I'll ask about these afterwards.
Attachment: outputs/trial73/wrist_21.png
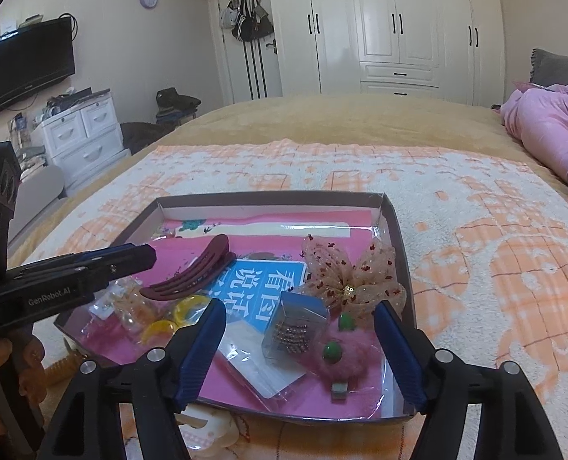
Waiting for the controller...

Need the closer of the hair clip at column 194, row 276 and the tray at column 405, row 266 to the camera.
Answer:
The tray
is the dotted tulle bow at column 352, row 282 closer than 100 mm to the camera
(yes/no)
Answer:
No
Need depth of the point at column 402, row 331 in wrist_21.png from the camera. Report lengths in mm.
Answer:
83 mm
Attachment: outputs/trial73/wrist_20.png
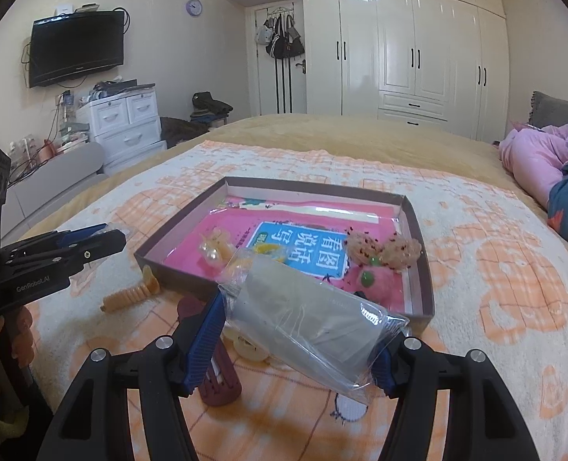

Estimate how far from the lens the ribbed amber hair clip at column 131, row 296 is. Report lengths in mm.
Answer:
209 mm
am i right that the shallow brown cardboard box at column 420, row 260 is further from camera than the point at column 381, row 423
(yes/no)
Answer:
Yes
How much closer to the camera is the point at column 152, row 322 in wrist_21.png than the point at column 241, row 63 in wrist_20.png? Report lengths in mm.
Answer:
2486 mm
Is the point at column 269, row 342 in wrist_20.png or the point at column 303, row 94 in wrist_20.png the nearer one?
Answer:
The point at column 269, row 342 in wrist_20.png
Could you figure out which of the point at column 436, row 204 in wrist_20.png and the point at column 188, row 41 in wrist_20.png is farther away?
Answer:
The point at column 188, row 41 in wrist_20.png
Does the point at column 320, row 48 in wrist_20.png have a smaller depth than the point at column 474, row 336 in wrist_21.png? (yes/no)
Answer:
No
